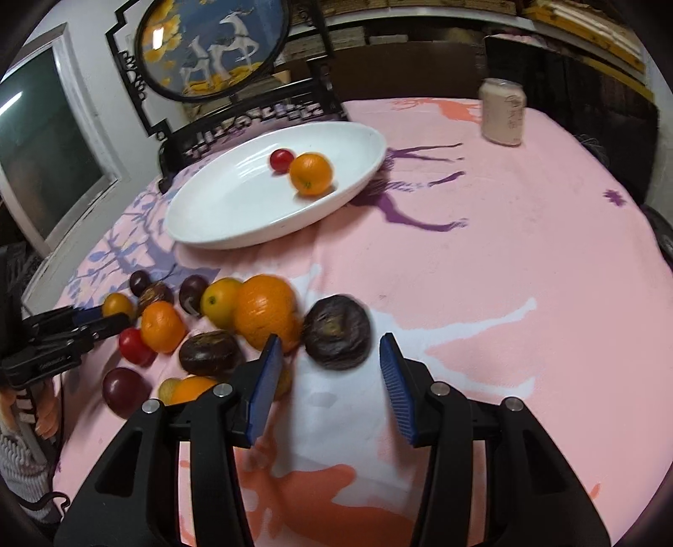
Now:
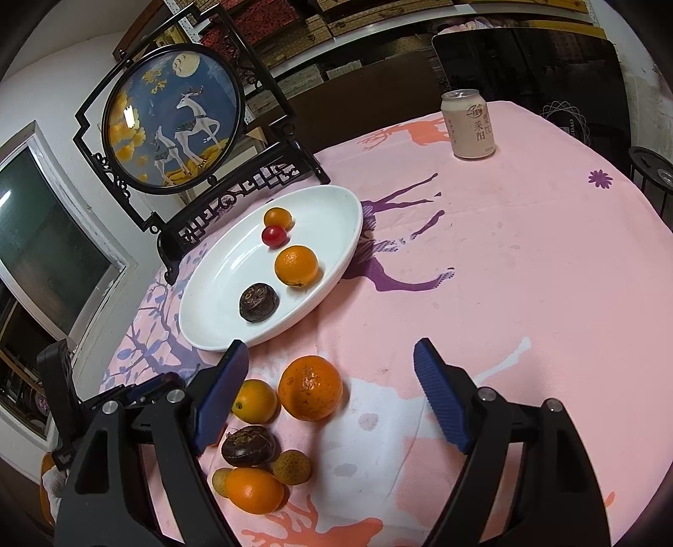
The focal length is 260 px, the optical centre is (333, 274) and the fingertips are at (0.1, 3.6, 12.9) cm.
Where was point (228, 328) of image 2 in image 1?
[216, 230]
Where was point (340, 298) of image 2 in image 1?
[345, 220]
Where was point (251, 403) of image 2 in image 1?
[227, 302]
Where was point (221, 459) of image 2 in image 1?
[176, 365]
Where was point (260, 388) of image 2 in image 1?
[238, 290]
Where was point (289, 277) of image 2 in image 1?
[300, 180]
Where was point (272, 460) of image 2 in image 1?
[234, 371]
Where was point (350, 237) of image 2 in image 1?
[366, 168]
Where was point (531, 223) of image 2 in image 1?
[547, 207]
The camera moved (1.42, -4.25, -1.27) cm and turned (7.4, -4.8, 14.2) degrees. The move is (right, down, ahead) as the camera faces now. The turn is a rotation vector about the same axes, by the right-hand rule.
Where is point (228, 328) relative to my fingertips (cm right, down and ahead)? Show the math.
Match in image 1: (216, 230)
Lens distortion: too large to triangulate
Depth ≈ 26.6 cm
Right of the camera ≈ -11.6 cm
Down from the camera ≈ 5.9 cm
Offset = (right, down, depth) - fingertips = (-11.6, 5.9, 26.6) - (0.1, 3.6, 12.9) = (-11.7, 2.3, 13.7) cm
Is that point where the fingertips would close? no
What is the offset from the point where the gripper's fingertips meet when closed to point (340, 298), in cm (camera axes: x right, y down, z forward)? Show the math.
Match in image 1: (345, 220)
Lens distortion: small
With the camera's turn undone = (345, 220) rotated by (-7.4, 4.8, -14.2) degrees = (357, 250)
Shift in y = 250 - 298 = -48 px
Pixels from centre = 250 - 274 = -24 px
Depth = (focal length · move down - pixels from centre · move ahead) / shift = (260 · (-4.25) - (-24) · (-1.27)) / (-48) = (-1105 - 30.48) / (-48) = -1135.48 / (-48) = 23.7 cm
Right of the camera = (x - centre x) · depth / focal length = (340 - 333) · 23.7 / 260 = 0.6 cm
Down from the camera = (y - centre y) · depth / focal length = (298 - 274) · 23.7 / 260 = 2.2 cm
Offset = (right, down, depth) - fingertips = (0.6, 2.2, 23.7) - (0.1, 3.6, 12.9) = (0.5, -1.4, 10.8) cm
Is that point where the fingertips would close? no
